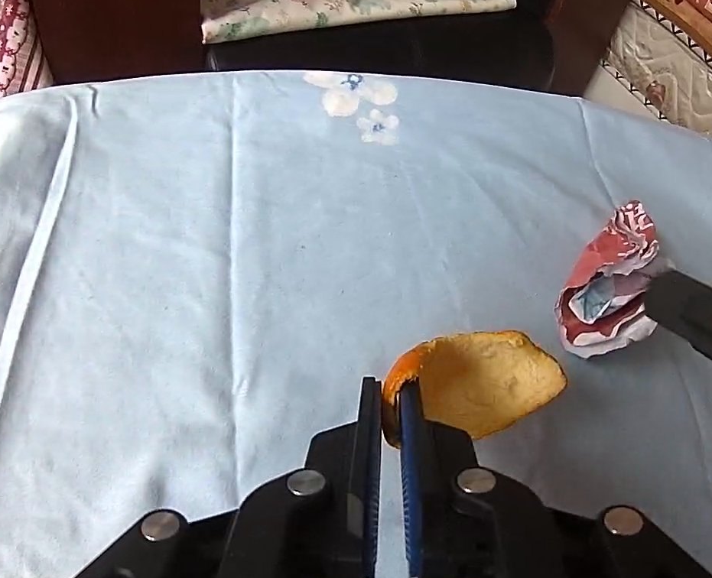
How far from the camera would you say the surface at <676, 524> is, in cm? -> 14.5
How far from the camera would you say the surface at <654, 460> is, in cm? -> 16.1
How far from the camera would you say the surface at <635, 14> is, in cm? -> 65.8
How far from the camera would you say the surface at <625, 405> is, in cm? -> 17.4
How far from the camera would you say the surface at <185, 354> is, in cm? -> 16.5
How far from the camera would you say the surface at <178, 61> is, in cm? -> 45.9
